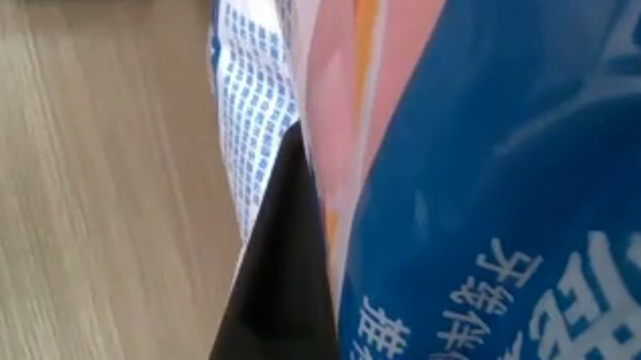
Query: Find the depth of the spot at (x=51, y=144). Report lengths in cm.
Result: 39.9 centimeters
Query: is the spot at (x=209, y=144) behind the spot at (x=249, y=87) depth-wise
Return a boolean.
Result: true
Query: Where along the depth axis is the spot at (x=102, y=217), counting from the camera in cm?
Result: 40.6 centimeters
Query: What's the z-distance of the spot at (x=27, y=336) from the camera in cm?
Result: 35.5 centimeters
